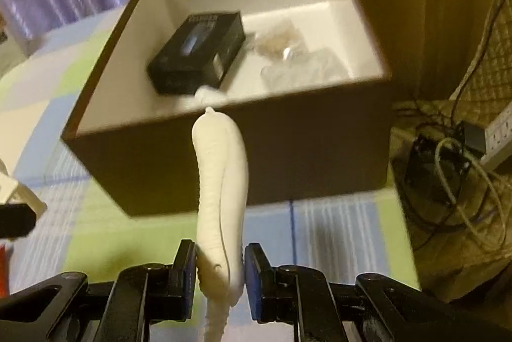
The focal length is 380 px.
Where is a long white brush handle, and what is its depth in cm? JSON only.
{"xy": [219, 146], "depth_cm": 17.3}
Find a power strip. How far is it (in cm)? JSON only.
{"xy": [507, 132], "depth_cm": 51.3}
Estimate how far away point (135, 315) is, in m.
0.071
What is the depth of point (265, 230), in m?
0.310
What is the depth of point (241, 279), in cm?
13.8
